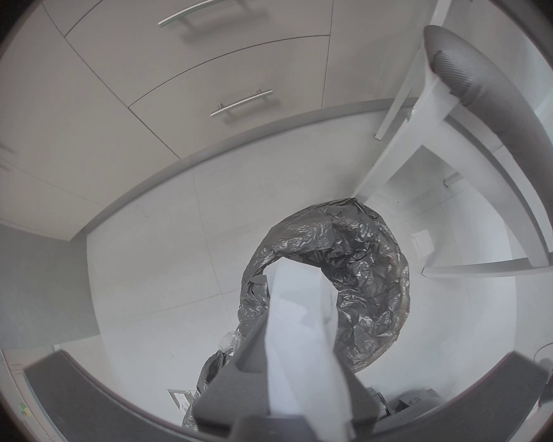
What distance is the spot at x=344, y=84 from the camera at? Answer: 35.9 cm
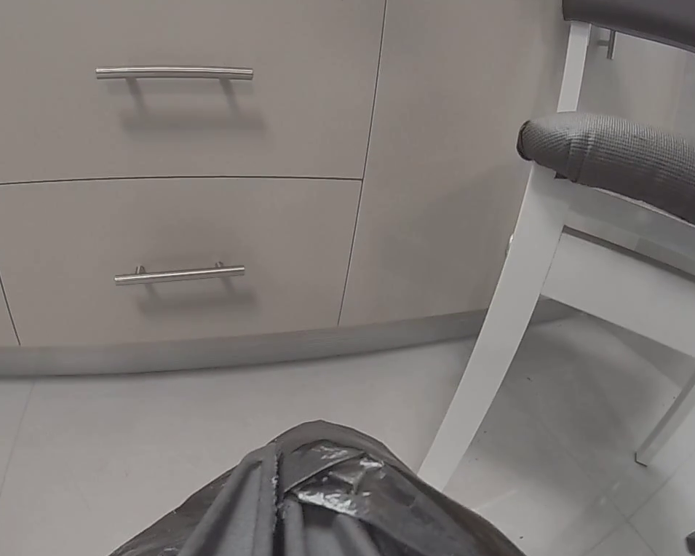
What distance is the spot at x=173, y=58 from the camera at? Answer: 31.0 cm
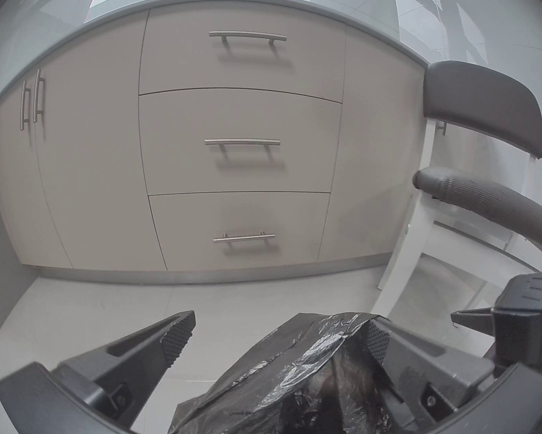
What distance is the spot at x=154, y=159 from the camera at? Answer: 33.1 cm
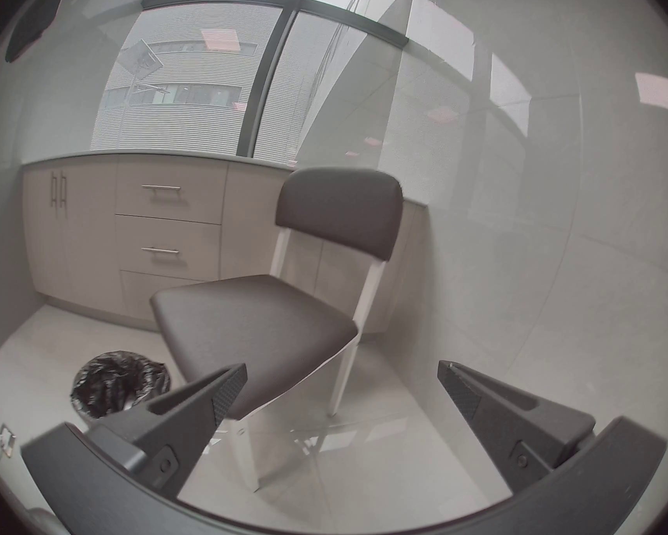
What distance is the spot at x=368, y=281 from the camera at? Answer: 48.4 cm
